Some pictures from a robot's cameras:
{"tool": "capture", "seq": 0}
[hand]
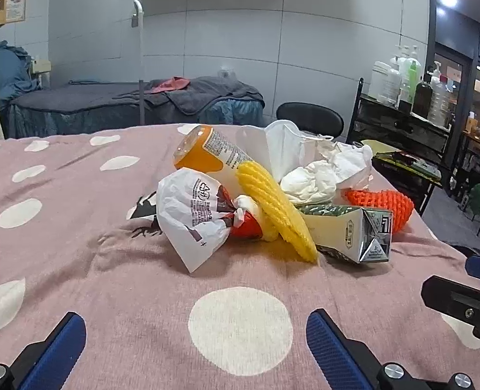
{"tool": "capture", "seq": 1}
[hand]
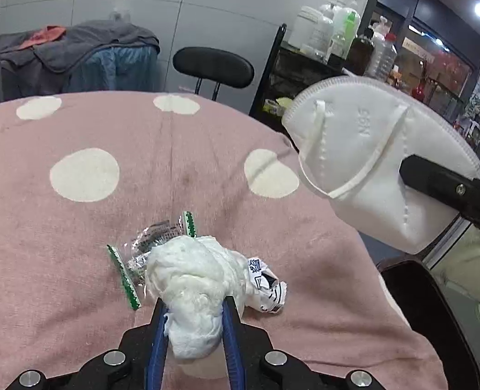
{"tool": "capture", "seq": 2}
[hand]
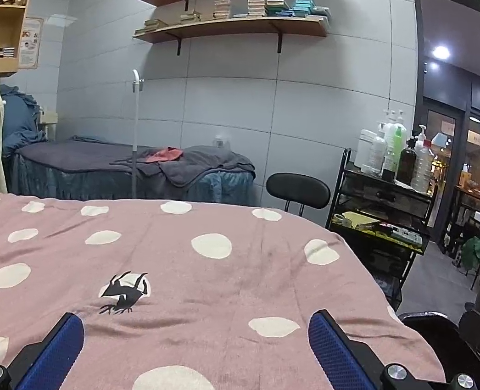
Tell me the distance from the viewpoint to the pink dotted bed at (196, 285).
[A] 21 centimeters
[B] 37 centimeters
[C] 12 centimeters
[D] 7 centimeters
[B]

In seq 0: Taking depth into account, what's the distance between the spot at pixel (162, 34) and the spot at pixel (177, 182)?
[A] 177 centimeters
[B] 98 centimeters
[A]

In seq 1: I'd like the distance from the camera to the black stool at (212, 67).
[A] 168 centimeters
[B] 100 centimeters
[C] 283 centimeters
[B]

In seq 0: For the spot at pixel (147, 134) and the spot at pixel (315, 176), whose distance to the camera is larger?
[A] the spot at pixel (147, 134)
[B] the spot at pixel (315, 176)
[A]

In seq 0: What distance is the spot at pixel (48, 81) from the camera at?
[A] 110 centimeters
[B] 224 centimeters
[B]

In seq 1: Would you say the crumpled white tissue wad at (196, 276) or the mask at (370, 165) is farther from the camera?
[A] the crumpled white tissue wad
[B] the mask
[B]

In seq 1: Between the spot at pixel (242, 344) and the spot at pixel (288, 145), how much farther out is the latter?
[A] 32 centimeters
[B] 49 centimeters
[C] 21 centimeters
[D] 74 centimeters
[A]

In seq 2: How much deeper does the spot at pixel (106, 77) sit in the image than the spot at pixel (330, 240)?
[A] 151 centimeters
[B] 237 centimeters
[A]

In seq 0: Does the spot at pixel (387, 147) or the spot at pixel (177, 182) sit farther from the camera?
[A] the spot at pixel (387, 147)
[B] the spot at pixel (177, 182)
[A]

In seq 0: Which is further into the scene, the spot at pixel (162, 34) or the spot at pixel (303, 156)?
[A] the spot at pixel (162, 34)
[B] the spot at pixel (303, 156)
[A]

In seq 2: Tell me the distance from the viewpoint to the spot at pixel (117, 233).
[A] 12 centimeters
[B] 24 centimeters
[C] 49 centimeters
[C]

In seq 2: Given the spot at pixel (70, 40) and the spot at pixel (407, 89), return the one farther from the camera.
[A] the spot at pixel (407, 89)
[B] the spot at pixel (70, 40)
[B]

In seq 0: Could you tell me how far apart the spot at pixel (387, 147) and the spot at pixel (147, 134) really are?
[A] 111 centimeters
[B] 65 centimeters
[B]

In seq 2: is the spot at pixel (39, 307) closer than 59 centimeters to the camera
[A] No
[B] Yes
[B]

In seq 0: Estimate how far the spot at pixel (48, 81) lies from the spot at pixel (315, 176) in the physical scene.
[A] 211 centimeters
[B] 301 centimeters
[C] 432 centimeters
[B]

